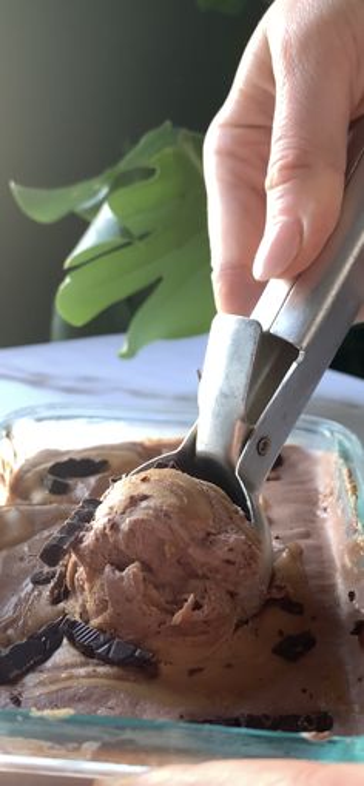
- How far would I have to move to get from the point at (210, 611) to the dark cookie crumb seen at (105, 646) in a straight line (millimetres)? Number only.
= 31
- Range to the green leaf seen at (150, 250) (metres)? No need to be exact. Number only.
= 0.68
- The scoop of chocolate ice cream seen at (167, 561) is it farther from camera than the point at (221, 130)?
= No.
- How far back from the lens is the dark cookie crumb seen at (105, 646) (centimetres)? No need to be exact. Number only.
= 43
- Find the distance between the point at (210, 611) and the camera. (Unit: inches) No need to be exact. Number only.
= 17
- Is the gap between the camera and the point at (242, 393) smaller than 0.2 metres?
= No.
